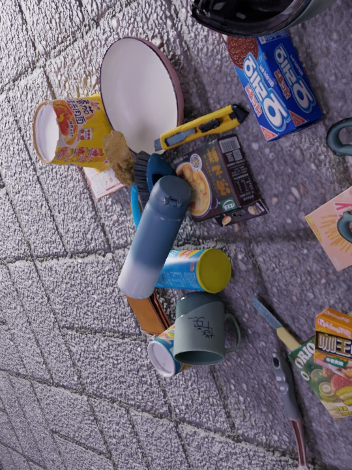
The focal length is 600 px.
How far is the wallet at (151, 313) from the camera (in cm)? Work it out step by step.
Endpoints: (126, 296), (170, 324)
Actual size ≈ 10.3 cm
Size in the image = √((170 - 126)² + (324 - 296)²) = 52 px
Distance = focal length · actual size / size in the image = 600 · 10.3 / 52 = 118.8 cm
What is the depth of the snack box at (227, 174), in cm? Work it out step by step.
Endpoints: (204, 143), (237, 222)
Actual size ≈ 12.8 cm
Size in the image = √((237 - 204)² + (222 - 143)²) = 86 px
Distance = focal length · actual size / size in the image = 600 · 12.8 / 86 = 89.3 cm
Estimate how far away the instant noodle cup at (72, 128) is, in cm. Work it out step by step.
Endpoints: (32, 129), (112, 129)
Actual size ≈ 14.2 cm
Size in the image = 112 - 32 = 80 px
Distance = focal length · actual size / size in the image = 600 · 14.2 / 80 = 106.5 cm
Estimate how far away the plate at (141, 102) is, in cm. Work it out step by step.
Endpoints: (136, 37), (136, 152)
Actual size ≈ 18.3 cm
Size in the image = 152 - 37 = 115 px
Distance = focal length · actual size / size in the image = 600 · 18.3 / 115 = 95.5 cm
